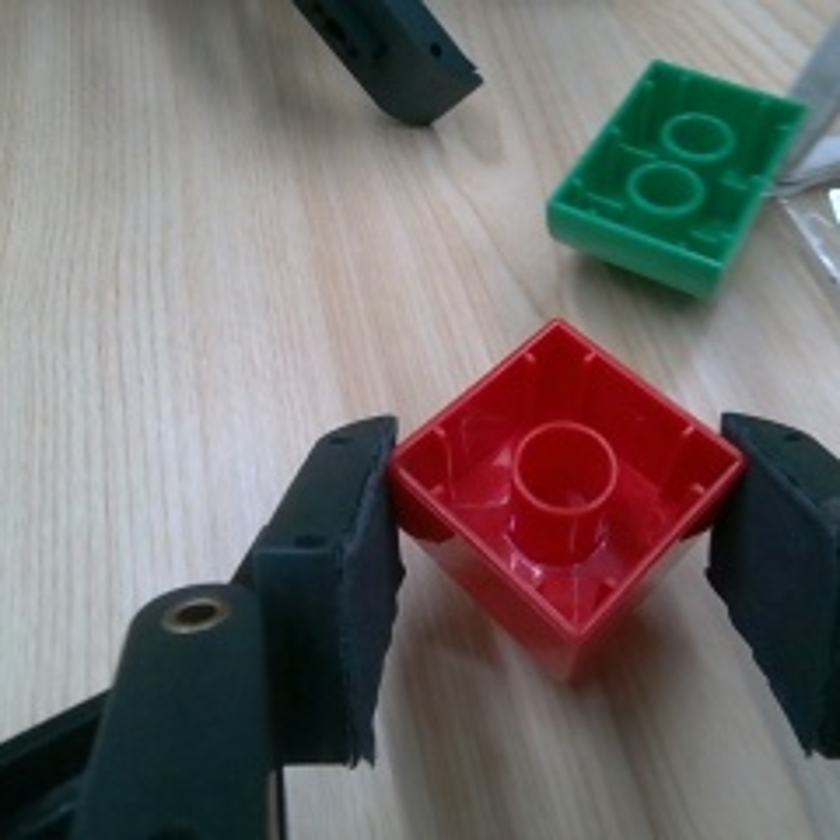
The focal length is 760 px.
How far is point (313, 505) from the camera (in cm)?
7.5
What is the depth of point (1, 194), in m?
0.165
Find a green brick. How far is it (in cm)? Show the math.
Pixel: (656, 201)
Edges: (602, 133), (753, 208)
Span in the image = √((753 - 602)² + (208 - 133)²) = 169 px
Physical span ≈ 3.1 cm
Distance from the camera = focal length × physical span / span in the image = 760 × 3.1 / 169 = 13.9 cm
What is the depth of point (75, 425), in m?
0.134
